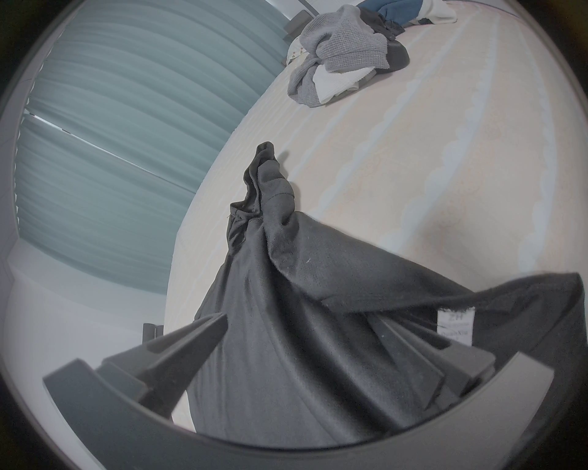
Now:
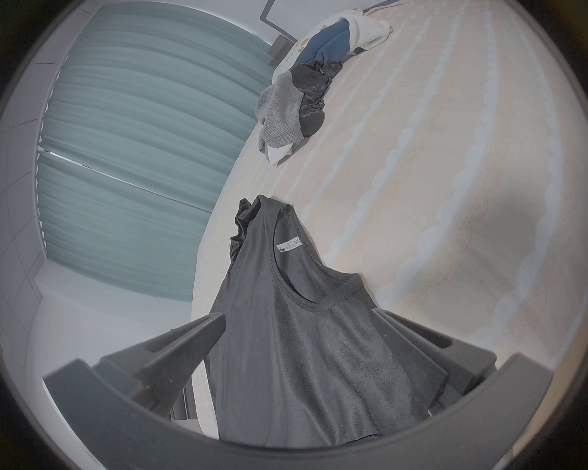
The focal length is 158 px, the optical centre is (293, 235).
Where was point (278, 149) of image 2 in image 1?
[342, 75]
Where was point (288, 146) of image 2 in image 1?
[363, 73]
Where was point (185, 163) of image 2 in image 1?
[174, 133]
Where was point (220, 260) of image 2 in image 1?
[207, 249]
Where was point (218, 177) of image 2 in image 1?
[208, 153]
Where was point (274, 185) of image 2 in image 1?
[330, 124]
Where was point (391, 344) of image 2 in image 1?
on the gripper
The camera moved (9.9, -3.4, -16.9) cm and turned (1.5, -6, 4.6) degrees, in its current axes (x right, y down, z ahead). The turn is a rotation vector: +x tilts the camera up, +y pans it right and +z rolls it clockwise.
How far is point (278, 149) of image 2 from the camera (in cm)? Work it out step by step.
Same point in image 1: (342, 75)
Lens distortion: too large to triangulate
Depth: about 31.9 cm
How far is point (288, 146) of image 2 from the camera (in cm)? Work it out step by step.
Same point in image 1: (363, 73)
Lens distortion: too large to triangulate
Depth: about 29.8 cm
